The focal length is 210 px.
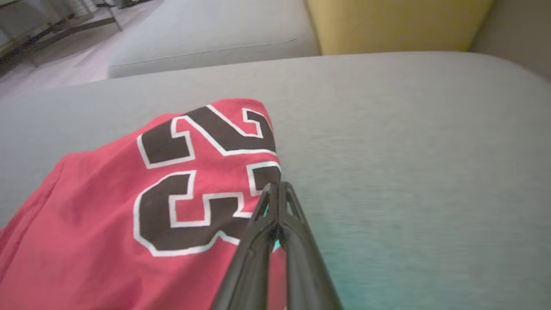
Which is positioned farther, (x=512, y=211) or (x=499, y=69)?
(x=499, y=69)

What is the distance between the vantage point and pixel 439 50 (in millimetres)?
428

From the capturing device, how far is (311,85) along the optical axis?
0.929 feet

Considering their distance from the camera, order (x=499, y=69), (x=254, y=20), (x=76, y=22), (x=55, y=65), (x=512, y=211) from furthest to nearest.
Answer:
1. (x=76, y=22)
2. (x=55, y=65)
3. (x=254, y=20)
4. (x=499, y=69)
5. (x=512, y=211)

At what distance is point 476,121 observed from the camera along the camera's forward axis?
0.22m

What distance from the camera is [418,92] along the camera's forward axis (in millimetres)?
258

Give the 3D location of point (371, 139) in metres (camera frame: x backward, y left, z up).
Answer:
(-0.212, -0.096, 0.033)

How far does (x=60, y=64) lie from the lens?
1510 millimetres

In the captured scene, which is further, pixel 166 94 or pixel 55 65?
pixel 55 65

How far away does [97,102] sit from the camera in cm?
32.2

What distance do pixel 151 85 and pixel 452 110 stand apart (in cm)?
41.5

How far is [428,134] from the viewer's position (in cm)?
21.2

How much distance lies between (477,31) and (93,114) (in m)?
0.71

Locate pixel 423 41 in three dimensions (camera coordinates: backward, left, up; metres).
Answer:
(-0.415, -0.298, 0.264)

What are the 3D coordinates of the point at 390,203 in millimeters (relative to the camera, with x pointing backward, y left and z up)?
(-170, -92, -25)

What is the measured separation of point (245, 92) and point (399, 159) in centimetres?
20.3

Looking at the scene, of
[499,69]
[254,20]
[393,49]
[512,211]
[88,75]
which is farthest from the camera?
[88,75]

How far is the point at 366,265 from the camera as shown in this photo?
0.14 meters

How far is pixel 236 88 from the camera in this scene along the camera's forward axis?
29.4cm

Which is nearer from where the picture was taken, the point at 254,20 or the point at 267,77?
the point at 267,77

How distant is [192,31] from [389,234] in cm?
62.1

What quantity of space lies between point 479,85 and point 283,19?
0.47 m

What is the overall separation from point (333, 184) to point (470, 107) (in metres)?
0.20
